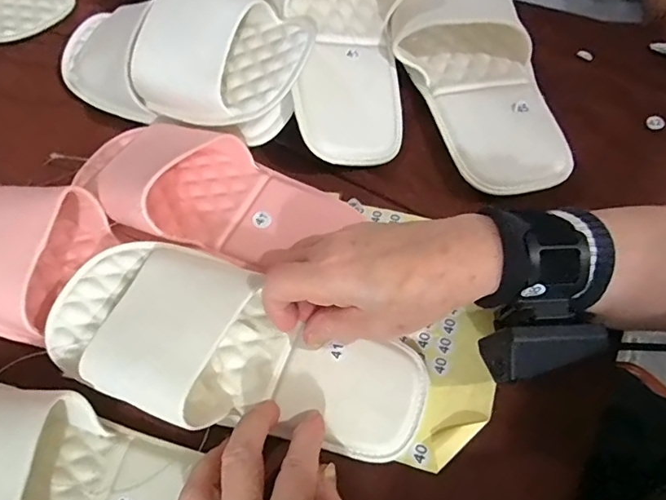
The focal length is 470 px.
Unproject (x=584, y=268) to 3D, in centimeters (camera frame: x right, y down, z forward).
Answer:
(13.9, 1.1, 25.5)

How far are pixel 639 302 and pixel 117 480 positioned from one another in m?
0.33

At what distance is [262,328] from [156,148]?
0.547ft

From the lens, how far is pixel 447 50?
428 millimetres

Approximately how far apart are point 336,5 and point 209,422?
340mm

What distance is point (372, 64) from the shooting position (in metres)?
0.39

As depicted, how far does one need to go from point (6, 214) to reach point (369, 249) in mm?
244

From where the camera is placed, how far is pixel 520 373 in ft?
0.84

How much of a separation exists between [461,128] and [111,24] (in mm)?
319

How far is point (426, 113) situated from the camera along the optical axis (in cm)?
38.8

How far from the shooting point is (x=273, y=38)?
1.199ft

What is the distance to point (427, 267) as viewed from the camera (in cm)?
24.9

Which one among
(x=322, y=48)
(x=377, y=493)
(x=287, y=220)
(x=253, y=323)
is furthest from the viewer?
(x=322, y=48)

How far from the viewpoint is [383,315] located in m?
0.25

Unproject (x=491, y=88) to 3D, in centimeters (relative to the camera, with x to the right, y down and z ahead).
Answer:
(13.1, -13.2, 38.9)

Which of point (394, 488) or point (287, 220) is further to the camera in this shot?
point (287, 220)

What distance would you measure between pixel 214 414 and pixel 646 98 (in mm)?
413

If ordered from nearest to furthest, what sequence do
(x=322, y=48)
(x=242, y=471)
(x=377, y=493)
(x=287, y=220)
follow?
(x=242, y=471) < (x=377, y=493) < (x=287, y=220) < (x=322, y=48)

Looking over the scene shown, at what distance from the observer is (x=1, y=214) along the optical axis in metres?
0.32

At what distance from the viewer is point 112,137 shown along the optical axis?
1.370 ft

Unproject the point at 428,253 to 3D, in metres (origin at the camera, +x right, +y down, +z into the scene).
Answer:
(0.051, 0.002, 0.250)

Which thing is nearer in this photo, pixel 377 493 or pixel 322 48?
pixel 377 493

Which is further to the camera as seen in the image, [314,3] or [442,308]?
[314,3]
